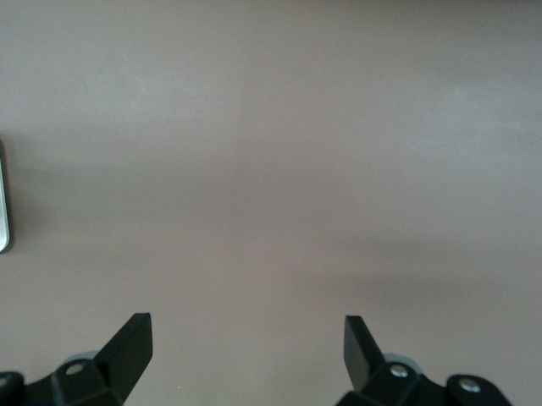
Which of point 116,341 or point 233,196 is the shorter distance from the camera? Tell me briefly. Point 116,341, by the look of it.
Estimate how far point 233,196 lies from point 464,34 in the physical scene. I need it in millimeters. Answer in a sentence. My estimate is 466 millimeters.
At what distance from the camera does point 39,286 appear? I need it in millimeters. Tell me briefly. 597 millimeters, roughly.
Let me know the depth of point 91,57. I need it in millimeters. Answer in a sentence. I'd say 531 millimeters.
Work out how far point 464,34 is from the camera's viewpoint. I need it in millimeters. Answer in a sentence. Point 464,34 sits about 530 millimeters away.
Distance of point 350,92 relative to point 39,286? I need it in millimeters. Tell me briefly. Around 655 millimeters, point to point.
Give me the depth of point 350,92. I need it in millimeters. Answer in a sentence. Its depth is about 544 millimeters.
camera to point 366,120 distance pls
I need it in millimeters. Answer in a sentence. The depth is 552 millimeters.
